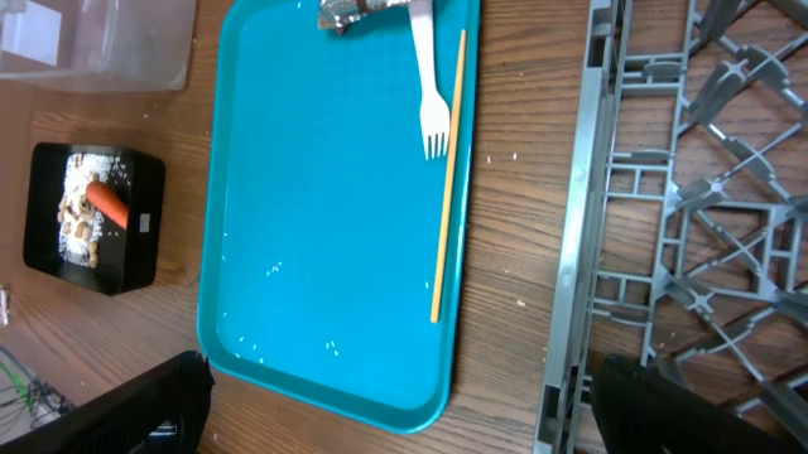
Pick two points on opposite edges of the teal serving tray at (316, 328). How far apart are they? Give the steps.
True span ≈ 35.7 cm
Edge pixels: (321, 406), (351, 27)
Span in the image = sqrt((351 - 321)^2 + (406 - 27)^2) = 380 px
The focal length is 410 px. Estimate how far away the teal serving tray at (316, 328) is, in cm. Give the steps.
Distance from the camera = focal length * true span / span in the image = 410 * 35.7 / 380 = 38.5 cm
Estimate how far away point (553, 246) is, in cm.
30.0
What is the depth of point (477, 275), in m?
0.327
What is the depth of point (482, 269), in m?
0.325
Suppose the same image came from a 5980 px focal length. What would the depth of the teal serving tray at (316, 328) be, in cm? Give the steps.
Distance from the camera = focal length * true span / span in the image = 5980 * 35.7 / 380 = 561.8 cm
